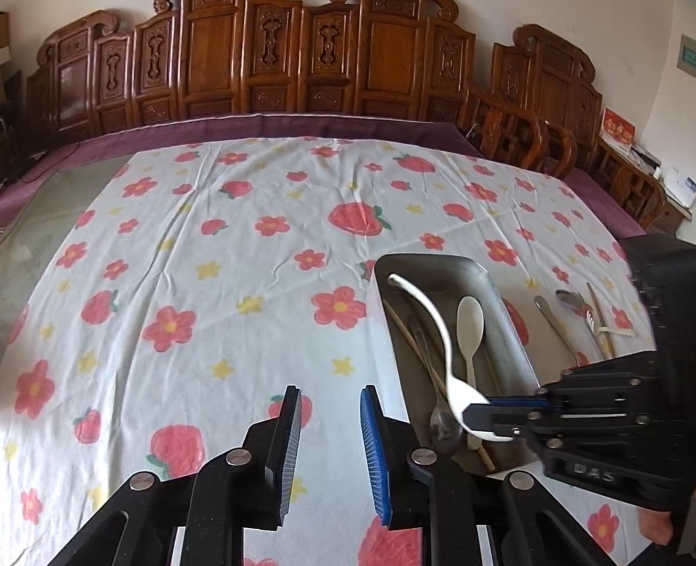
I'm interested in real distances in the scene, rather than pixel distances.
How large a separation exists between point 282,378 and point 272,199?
28.2 cm

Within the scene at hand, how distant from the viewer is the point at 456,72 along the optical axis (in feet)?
3.552

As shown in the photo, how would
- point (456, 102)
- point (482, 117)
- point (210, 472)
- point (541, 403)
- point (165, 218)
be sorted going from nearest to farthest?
point (210, 472)
point (541, 403)
point (165, 218)
point (482, 117)
point (456, 102)

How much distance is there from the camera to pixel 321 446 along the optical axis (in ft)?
0.732

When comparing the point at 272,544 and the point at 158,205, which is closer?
the point at 272,544

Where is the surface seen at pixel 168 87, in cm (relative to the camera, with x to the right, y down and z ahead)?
(-70.6, -82.0, 98.8)

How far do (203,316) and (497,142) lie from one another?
1061mm

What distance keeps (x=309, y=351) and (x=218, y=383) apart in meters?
0.086

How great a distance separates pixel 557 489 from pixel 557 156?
40.21 inches

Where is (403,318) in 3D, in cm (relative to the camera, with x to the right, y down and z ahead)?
(5.5, 3.4, 31.7)

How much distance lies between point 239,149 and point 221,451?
1.808 feet

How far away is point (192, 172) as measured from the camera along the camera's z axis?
1.636 ft

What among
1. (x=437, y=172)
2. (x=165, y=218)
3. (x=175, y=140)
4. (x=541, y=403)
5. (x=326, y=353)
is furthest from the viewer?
(x=175, y=140)

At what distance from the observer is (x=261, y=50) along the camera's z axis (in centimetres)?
97.7

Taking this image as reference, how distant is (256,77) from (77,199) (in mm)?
883

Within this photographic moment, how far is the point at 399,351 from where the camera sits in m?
0.290

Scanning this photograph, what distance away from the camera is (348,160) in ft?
1.853

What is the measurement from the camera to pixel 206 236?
0.377 metres

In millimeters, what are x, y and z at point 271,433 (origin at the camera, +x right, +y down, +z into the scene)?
(-24, 47, 92)

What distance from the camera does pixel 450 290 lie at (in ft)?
1.119

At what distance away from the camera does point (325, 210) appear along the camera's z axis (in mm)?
440

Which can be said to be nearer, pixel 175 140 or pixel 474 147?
pixel 175 140

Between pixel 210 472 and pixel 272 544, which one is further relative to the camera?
pixel 272 544
